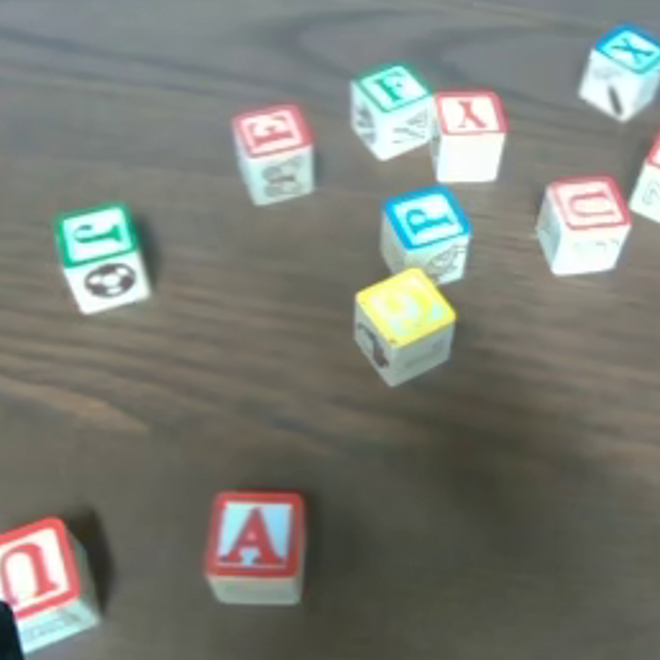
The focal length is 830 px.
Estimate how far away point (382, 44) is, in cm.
46.5
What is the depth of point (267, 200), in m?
0.394
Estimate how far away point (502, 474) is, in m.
0.325
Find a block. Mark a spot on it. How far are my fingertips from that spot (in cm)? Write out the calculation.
Where the fingertips would meet: at (378, 651), depth: about 9.5 cm
Block: at (254, 538), depth: about 27.5 cm
Forward = object depth - fingertip depth = 27.5 - 9.5 = 18.0 cm
Right of the fingertips: about -4.3 cm
Down from the fingertips: about 2.6 cm
Straight-line distance = sqrt(forward^2 + right^2 + down^2) = sqrt(18.0^2 + (-4.3)^2 + 2.6^2) = 18.7 cm
